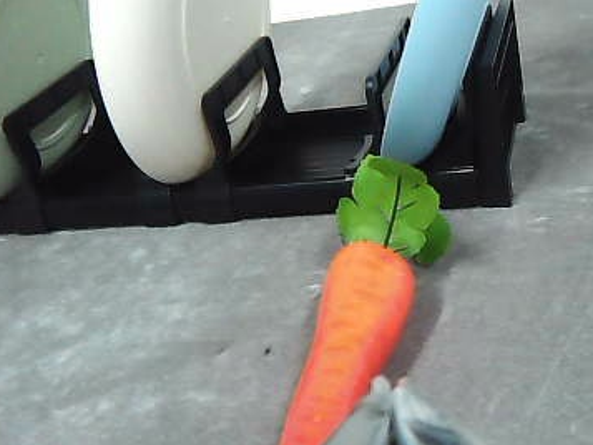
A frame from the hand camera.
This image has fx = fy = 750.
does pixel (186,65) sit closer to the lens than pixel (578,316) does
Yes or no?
no
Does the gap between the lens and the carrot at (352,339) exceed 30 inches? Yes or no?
no
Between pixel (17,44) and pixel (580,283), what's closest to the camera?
pixel (580,283)
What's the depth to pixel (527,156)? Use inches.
17.2 inches
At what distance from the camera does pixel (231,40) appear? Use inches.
18.1 inches
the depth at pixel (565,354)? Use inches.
11.5 inches
